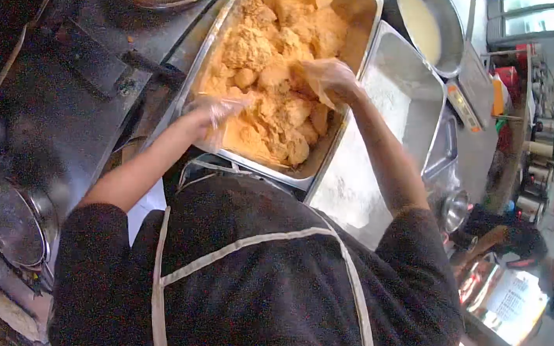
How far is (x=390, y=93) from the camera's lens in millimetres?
624

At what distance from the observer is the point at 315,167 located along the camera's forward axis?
0.509m

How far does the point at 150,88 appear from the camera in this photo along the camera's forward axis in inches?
18.95

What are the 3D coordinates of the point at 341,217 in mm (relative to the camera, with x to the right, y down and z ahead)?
(190, 133, 679)

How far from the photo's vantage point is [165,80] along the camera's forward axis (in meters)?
0.495

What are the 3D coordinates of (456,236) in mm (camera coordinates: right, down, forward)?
(902, 340, 916)

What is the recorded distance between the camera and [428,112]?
0.694 meters

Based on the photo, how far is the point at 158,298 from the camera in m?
0.149

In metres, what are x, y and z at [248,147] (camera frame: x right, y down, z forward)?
(-0.062, -0.057, 0.521)

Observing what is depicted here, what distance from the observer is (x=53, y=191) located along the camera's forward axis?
0.437m

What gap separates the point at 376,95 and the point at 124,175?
63.7 cm

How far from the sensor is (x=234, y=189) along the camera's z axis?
416 millimetres

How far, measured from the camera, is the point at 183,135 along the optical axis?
1.177 feet

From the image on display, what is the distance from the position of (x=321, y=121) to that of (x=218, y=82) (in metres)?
0.249
